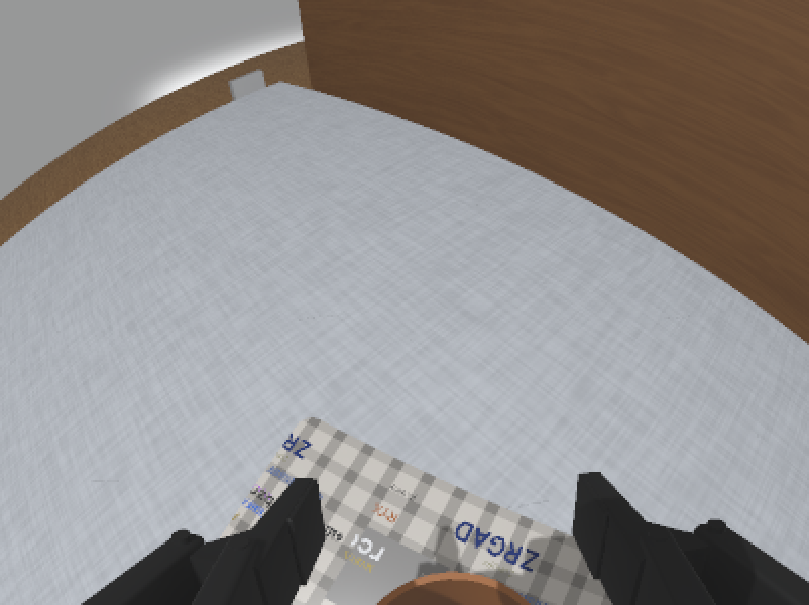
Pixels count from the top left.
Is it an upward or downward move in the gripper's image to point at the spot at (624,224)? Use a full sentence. In my own camera frame, to point at the spot at (624,224) I have to go up.
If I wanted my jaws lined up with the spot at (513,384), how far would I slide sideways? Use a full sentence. The arm's lateral step to align the jaws with the spot at (513,384) is 2.0 inches to the right.
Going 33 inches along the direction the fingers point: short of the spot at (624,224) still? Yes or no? no
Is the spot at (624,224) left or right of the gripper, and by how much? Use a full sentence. With respect to the gripper tips, the lateral displacement of the spot at (624,224) is 7.9 inches to the right.
